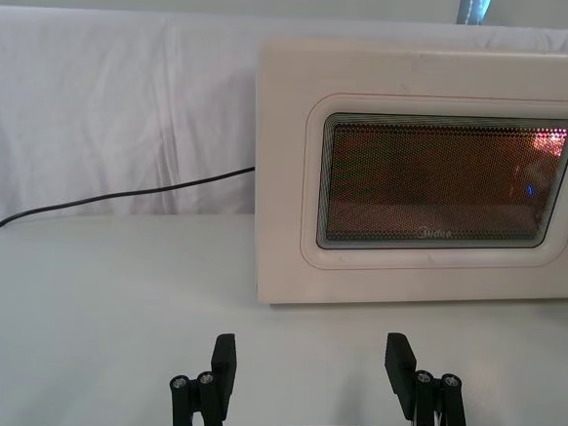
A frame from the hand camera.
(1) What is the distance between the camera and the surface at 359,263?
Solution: roughly 0.366 m
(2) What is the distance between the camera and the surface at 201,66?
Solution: roughly 0.616 m
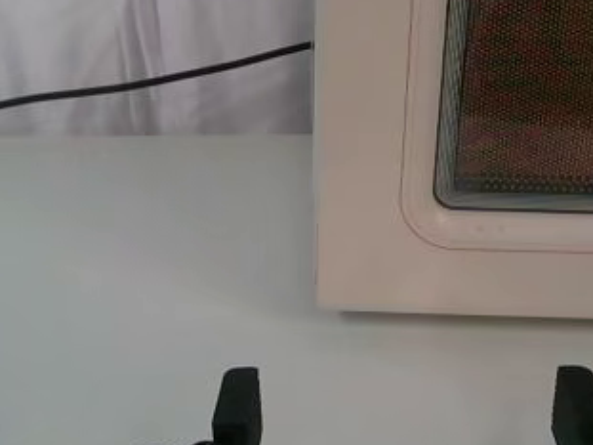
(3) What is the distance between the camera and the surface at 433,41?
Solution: roughly 0.315 m
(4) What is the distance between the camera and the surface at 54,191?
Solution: roughly 0.554 m
